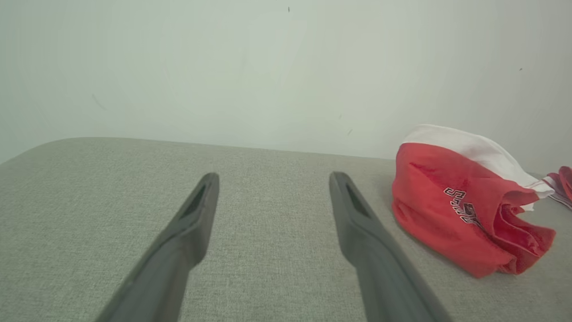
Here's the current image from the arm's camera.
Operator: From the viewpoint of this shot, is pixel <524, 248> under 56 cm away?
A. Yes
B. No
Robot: A.
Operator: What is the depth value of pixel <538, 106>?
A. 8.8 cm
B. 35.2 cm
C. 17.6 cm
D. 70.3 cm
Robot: D.
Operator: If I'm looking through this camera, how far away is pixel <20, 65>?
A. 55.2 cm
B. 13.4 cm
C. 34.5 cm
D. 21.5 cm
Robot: A.
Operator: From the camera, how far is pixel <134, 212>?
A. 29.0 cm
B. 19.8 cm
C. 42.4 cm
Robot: A.
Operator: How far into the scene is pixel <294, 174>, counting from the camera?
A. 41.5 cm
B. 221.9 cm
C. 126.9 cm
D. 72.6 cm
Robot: A.
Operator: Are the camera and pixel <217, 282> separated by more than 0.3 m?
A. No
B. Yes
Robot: A.
